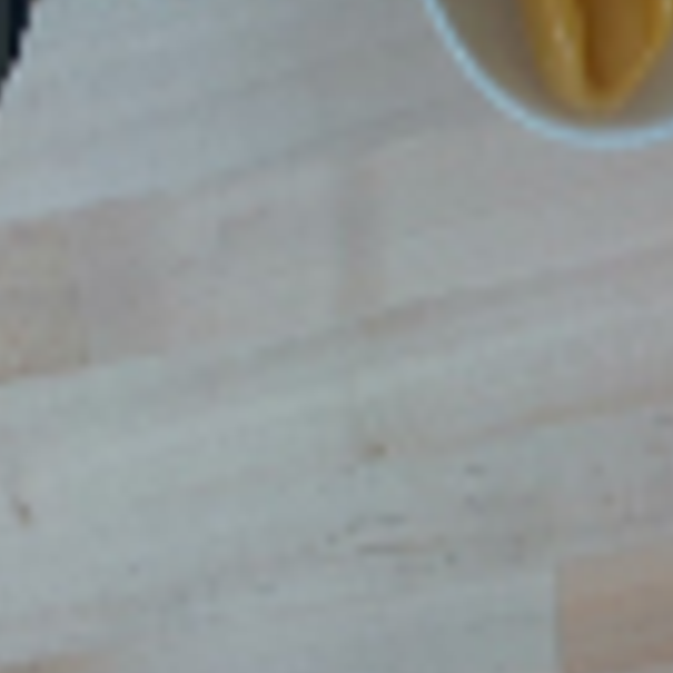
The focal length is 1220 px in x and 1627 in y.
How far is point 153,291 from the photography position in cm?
34.9

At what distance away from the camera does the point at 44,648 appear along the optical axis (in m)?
0.388

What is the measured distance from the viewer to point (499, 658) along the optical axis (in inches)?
15.61

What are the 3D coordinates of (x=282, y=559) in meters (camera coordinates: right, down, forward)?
(-0.017, 0.052, 0.381)

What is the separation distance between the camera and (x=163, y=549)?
0.378 metres

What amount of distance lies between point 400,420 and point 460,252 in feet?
0.142

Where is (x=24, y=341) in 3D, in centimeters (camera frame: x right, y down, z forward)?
(-9.0, 0.1, 35.3)

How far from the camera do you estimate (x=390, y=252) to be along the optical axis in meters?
0.348

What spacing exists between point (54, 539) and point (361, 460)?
0.318 feet

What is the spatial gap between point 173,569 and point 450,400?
0.096 metres

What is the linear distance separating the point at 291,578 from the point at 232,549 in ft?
0.067

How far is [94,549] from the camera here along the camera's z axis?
377 mm

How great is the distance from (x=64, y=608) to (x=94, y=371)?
0.065 metres

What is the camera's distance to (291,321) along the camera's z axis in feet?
1.162

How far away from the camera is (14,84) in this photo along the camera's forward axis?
328 millimetres

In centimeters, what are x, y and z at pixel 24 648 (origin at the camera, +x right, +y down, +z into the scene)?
(-10.0, 7.5, 38.8)

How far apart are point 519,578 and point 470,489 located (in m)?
0.030

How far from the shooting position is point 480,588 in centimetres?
38.7
